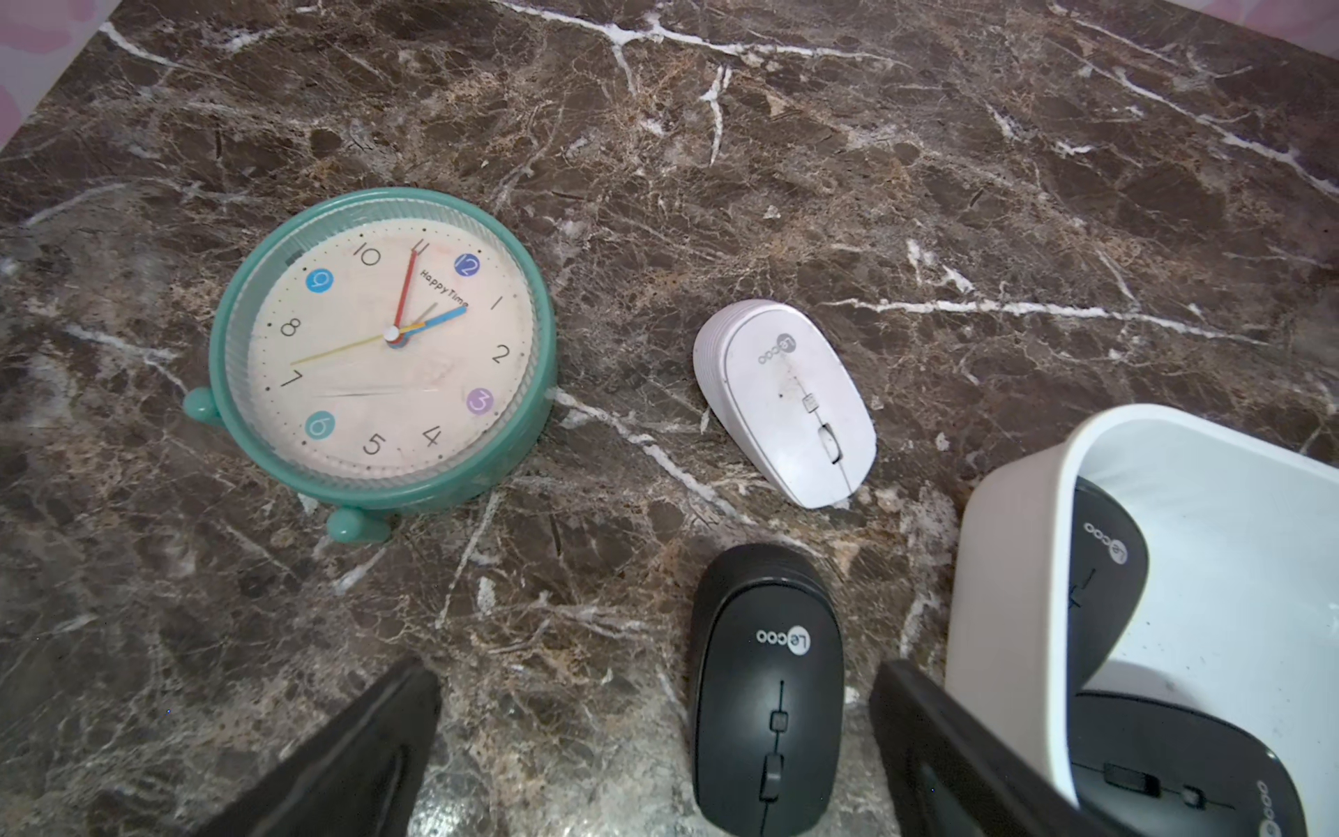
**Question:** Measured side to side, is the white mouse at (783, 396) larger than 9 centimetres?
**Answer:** No

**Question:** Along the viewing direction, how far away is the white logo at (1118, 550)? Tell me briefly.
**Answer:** Depth: 19.6 centimetres.

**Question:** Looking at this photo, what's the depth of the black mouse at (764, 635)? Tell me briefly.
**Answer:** Approximately 17.2 centimetres.

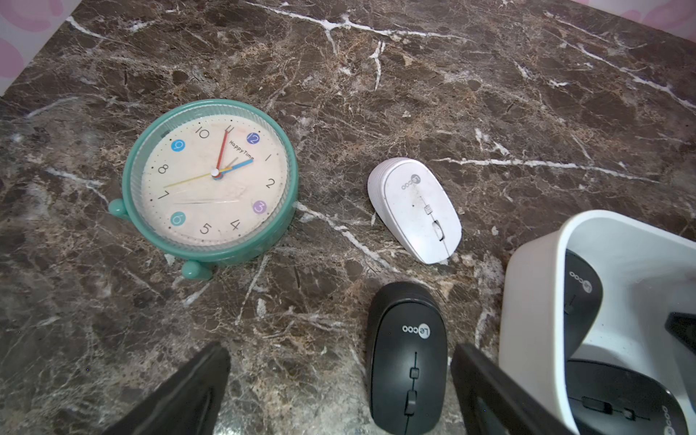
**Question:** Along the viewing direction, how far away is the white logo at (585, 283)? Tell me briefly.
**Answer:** Depth: 19.8 centimetres.

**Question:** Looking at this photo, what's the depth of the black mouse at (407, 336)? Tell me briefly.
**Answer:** Approximately 17.2 centimetres.

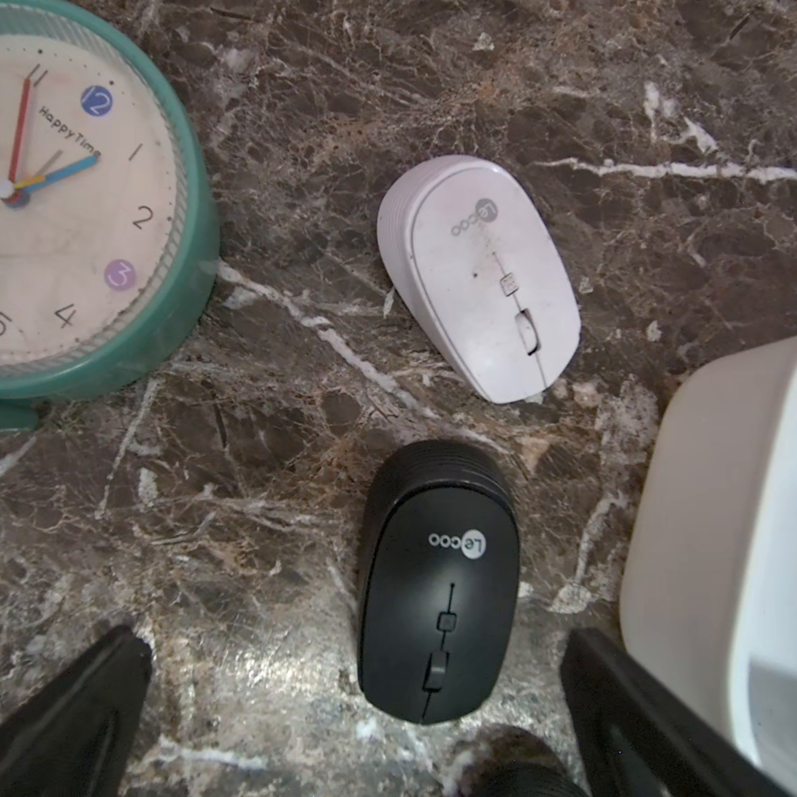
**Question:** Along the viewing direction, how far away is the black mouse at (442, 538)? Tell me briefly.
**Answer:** Depth: 15.4 centimetres.

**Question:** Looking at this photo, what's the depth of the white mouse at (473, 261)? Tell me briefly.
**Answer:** Approximately 16.4 centimetres.

